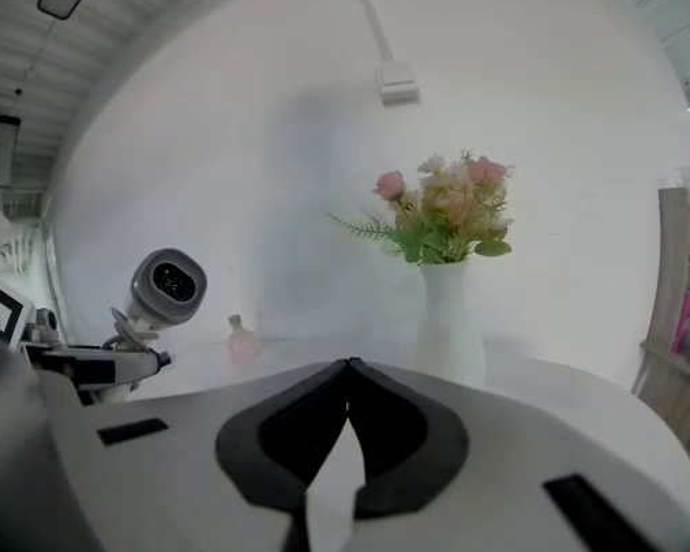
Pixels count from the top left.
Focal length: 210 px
- What depth does the camera see the spot at pixel (415, 132) at (millimetres)? Tell me briefly.
- About 372 millimetres.
- Compare the white vase with the spot at pixel (243, 311): which one is closer to the camera? Answer in a sentence. Write "can't see it" for anything that's not in the picture.
- That's the white vase.
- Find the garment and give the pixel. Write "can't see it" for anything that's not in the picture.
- can't see it
- What distance separates the spot at pixel (362, 329) from the camera (millimetres)? Answer in a sentence.
- The depth is 491 millimetres.
- How far is the can from me, looking through this camera (millimetres)? Answer in a sentence. Write "can't see it" for anything that's not in the picture.
- can't see it
